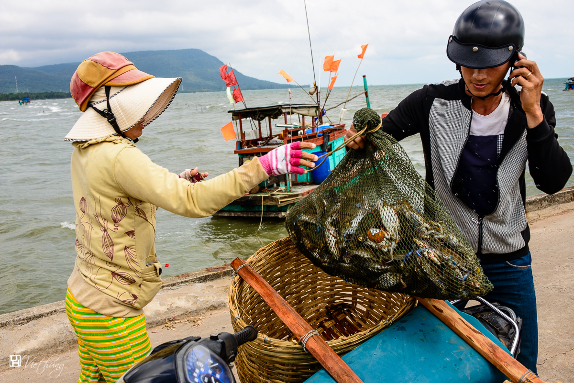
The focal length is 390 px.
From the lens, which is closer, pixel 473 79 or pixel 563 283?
pixel 473 79

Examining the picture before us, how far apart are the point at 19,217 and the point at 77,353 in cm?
980

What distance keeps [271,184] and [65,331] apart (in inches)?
302

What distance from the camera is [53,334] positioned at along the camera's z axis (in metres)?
3.15

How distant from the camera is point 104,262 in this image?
1648 mm

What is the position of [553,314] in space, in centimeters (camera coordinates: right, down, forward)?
(220, 102, 319)

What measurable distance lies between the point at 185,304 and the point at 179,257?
5175mm

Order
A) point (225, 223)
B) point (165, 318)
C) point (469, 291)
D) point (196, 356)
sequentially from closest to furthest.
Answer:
point (196, 356), point (469, 291), point (165, 318), point (225, 223)

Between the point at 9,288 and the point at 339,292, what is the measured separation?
697 cm

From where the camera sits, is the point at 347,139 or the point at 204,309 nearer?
the point at 347,139

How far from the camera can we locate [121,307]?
1.67 meters

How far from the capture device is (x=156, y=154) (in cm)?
2156

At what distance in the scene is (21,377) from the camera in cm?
280

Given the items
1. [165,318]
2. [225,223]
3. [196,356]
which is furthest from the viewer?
[225,223]

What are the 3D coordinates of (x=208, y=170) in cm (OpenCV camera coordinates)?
(-355, -95, 1748)

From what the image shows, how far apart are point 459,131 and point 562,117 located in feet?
100

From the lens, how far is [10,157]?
20.4m

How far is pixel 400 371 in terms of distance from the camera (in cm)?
125

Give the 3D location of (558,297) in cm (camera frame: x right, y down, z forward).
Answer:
(244, 95, 346)

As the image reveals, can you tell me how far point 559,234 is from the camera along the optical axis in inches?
194

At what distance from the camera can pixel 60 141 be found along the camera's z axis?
26.1 metres

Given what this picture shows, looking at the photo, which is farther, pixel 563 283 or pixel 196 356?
pixel 563 283

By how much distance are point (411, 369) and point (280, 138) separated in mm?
9850
